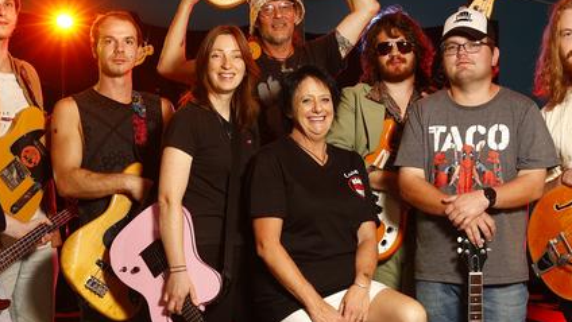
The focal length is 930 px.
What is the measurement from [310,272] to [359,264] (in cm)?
18

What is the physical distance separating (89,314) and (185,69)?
1034 mm

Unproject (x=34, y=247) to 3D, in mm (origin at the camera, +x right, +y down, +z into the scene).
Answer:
(-955, 328, 3538)

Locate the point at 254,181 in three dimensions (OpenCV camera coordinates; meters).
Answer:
(-0.11, 0.07, 3.21)

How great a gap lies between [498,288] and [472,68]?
0.80 m

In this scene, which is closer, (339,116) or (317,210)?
(317,210)

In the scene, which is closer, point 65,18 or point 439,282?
point 439,282

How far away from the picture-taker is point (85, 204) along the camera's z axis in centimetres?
350

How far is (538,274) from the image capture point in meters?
3.42

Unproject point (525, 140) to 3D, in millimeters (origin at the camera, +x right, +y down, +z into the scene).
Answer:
(855, -72, 3298)

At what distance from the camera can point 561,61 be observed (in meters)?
3.37

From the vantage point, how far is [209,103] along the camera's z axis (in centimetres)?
334

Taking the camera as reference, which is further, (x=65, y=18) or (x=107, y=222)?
(x=65, y=18)

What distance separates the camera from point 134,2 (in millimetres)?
9532

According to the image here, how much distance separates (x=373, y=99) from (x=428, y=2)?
21.5 ft

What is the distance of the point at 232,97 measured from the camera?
3.41m

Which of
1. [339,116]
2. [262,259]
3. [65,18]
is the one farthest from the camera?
[65,18]

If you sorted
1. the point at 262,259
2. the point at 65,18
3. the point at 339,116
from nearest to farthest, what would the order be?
the point at 262,259 → the point at 339,116 → the point at 65,18

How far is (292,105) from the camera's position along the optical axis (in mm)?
3358

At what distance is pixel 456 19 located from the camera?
3.43m

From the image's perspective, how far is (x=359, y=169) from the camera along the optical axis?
341 cm

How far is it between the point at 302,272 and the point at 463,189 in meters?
0.65

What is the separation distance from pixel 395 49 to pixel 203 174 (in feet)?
3.29
